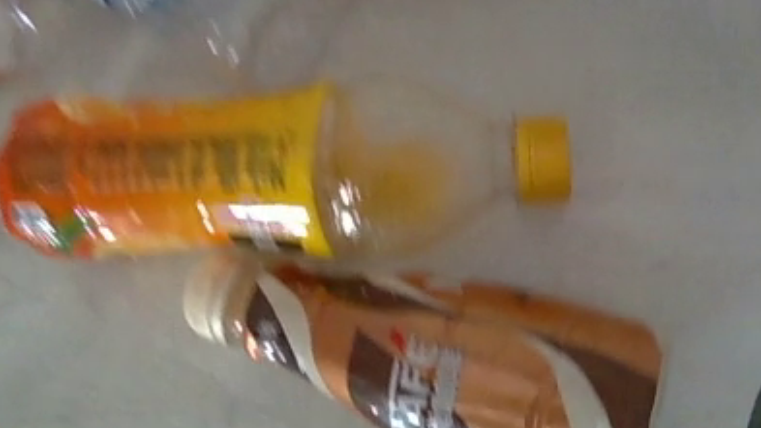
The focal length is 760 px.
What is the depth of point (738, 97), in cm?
28.0
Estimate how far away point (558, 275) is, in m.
0.28
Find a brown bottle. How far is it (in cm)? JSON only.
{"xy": [452, 368], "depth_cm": 22.5}
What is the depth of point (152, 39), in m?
0.34
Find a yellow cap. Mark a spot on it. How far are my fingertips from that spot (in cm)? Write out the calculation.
Where the fingertips would meet: pixel (371, 421), depth ≈ 9.3 cm
Yellow cap: pixel (543, 140), depth ≈ 24.8 cm
Forward = object depth − fingertip depth = 24.8 − 9.3 = 15.5 cm
Right of the fingertips ≈ 5.9 cm
Down from the fingertips ≈ -3.3 cm
Total distance = √(forward² + right² + down²) = √(15.5² + 5.9² + (-3.3)²) = 16.9 cm
